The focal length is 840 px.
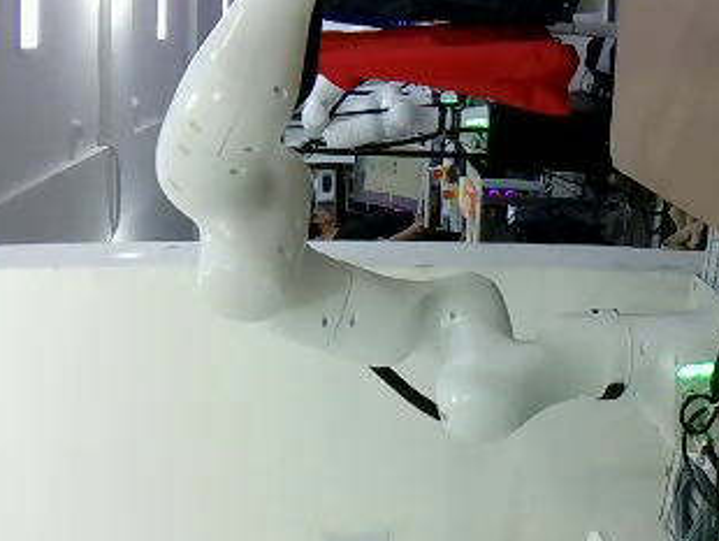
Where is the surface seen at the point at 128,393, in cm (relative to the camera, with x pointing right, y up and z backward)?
(-56.0, -28.5, -194.9)

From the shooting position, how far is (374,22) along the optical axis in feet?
7.041

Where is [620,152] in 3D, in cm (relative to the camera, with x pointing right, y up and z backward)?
(35.0, 16.7, -109.0)

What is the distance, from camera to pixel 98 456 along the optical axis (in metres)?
1.990

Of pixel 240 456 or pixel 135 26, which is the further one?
pixel 135 26

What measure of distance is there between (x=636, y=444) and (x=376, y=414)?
0.657 m

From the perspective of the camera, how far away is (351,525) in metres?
2.030

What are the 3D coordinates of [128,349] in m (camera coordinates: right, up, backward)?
(-0.549, -0.176, -1.923)

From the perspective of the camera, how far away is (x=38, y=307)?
1908 millimetres

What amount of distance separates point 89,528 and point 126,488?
173mm

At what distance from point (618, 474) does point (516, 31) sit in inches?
46.60

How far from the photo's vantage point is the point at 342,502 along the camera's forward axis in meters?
2.015

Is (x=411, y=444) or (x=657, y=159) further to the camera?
(x=411, y=444)

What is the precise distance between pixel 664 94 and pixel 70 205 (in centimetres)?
311.7

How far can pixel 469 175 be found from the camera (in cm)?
300.6

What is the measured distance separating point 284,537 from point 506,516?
574mm

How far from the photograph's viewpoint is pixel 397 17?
6.992ft

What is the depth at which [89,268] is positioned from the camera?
6.267ft

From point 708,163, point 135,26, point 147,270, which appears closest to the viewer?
point 708,163

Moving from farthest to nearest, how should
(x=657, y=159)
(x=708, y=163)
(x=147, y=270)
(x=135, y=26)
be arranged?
(x=135, y=26) > (x=147, y=270) > (x=657, y=159) > (x=708, y=163)

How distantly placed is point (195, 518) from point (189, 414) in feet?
0.957

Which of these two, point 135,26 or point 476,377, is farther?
point 135,26

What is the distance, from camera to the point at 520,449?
6.456 ft
